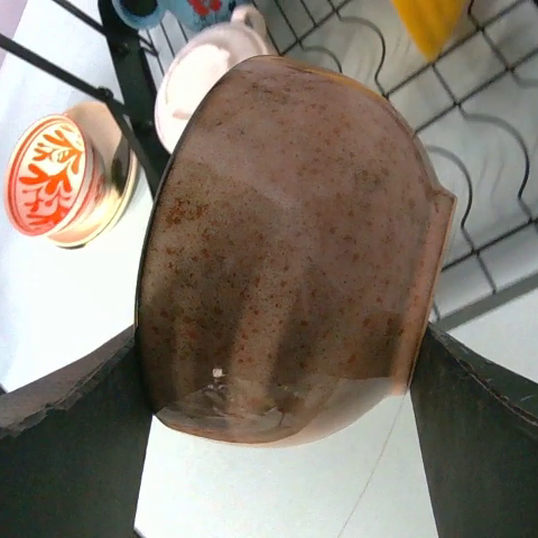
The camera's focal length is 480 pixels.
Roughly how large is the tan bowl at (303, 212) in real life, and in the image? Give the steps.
Actual span ~ 9.8 cm
Edges: (246, 443), (337, 74)
Span in pixels = sqrt((337 - 246)**2 + (443 - 74)**2) = 380 px
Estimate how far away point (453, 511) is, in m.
0.103
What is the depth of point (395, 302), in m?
0.115
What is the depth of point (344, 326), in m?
0.111
